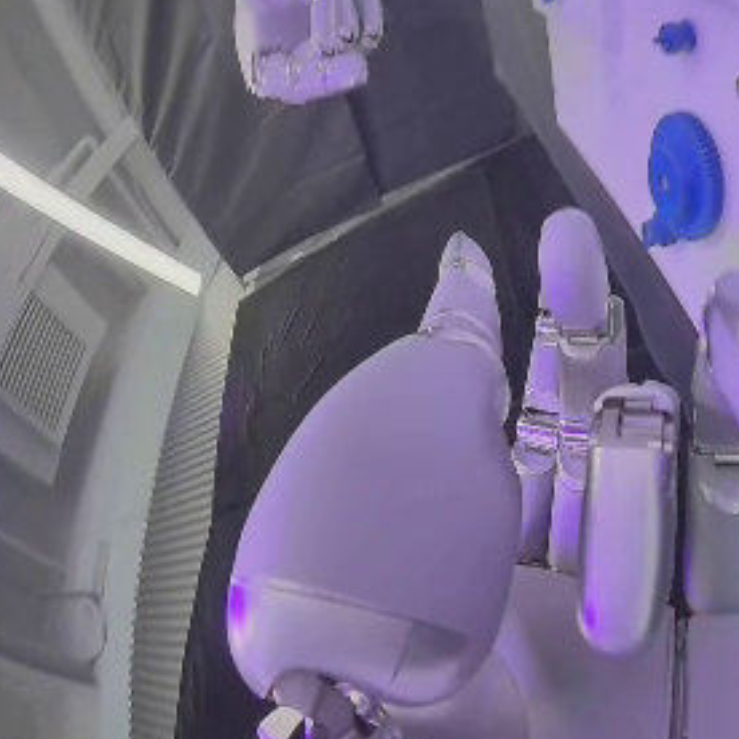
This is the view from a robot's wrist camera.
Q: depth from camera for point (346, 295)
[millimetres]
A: 1214
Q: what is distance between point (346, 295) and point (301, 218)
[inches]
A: 15.7
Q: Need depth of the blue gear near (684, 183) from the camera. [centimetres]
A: 12.6
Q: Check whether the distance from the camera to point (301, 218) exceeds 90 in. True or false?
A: false
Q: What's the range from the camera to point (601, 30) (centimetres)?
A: 16.9
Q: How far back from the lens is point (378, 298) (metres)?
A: 1.120
